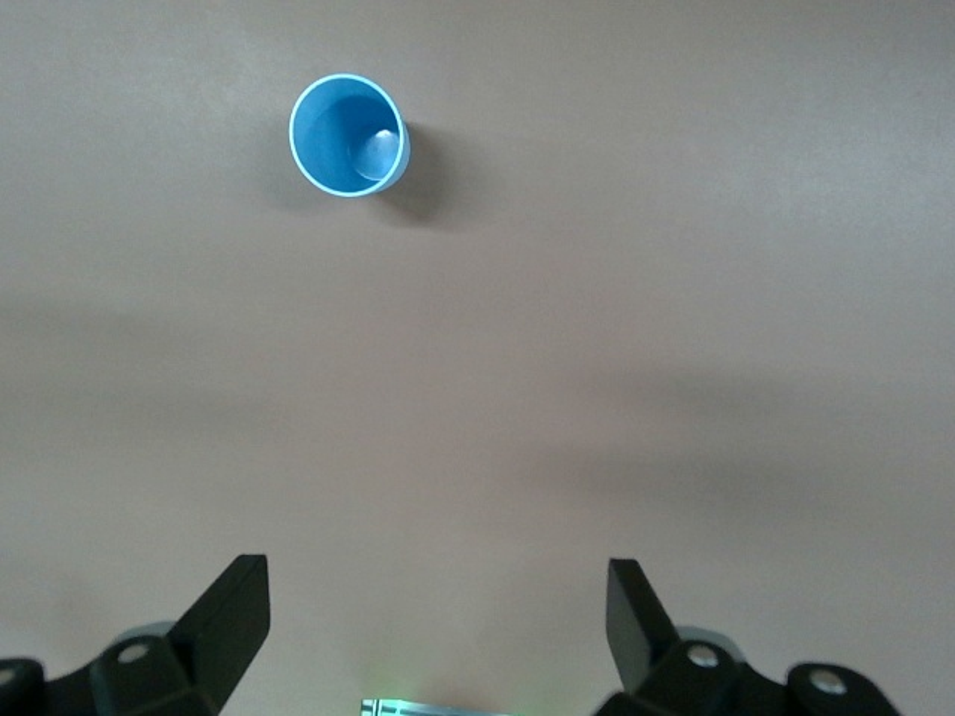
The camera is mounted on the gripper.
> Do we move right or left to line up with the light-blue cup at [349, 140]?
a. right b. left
b.
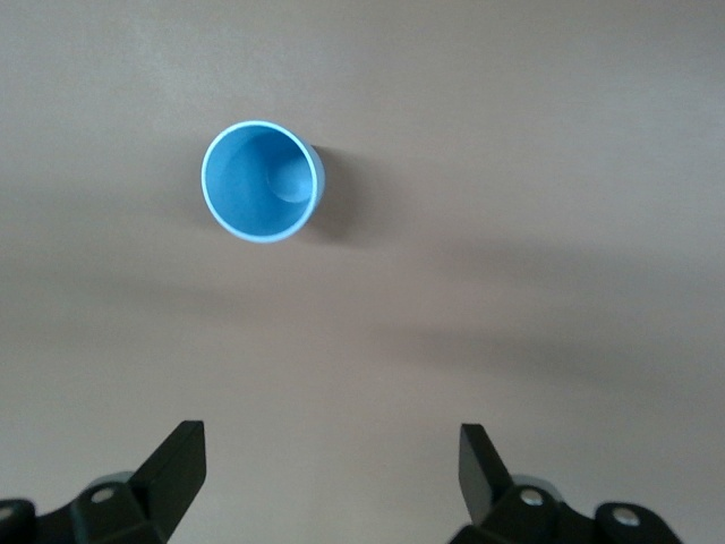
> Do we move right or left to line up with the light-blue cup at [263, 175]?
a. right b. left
b.
